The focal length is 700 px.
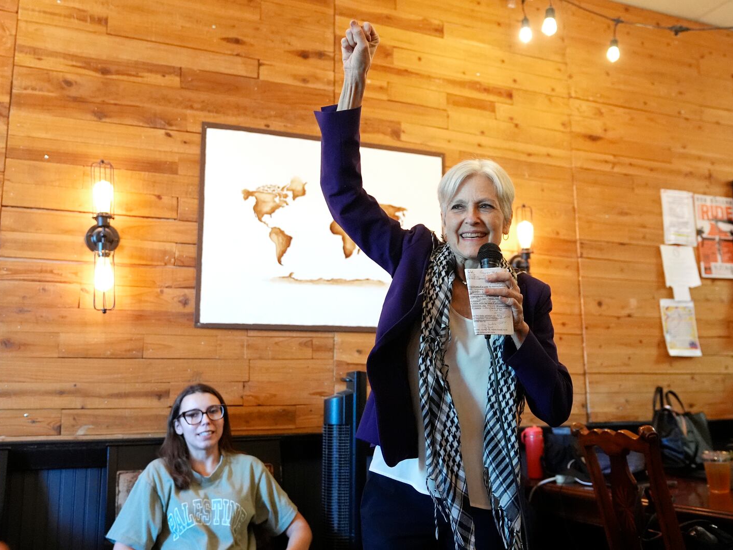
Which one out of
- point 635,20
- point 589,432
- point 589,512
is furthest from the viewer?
point 635,20

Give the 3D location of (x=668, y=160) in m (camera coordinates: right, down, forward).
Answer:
(1.87, -0.71, 4.27)

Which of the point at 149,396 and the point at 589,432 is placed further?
the point at 149,396

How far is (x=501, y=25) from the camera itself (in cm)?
396

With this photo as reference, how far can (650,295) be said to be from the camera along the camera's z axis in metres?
4.06

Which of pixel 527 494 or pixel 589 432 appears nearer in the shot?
pixel 589 432

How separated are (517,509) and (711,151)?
380 centimetres

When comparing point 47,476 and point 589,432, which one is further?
point 47,476

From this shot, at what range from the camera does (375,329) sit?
11.2ft

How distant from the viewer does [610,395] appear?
3826mm

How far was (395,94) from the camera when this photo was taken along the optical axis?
3627mm

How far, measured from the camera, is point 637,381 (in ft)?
12.8

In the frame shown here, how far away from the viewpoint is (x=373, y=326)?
3.38m

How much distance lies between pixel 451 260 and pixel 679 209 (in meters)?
3.26

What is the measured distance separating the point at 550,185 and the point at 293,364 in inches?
70.6

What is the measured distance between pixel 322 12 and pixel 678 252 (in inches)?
98.7

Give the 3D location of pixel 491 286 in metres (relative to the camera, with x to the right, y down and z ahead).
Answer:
(0.23, 0.02, 1.25)

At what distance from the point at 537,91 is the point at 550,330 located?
2.82 metres

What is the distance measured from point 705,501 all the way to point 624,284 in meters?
1.95

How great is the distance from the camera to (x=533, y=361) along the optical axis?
4.29ft

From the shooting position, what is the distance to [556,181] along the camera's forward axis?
12.9ft

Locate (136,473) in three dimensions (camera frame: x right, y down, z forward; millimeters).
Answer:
(-916, 793, 2795)

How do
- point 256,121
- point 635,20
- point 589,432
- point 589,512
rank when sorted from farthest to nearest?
1. point 635,20
2. point 256,121
3. point 589,512
4. point 589,432
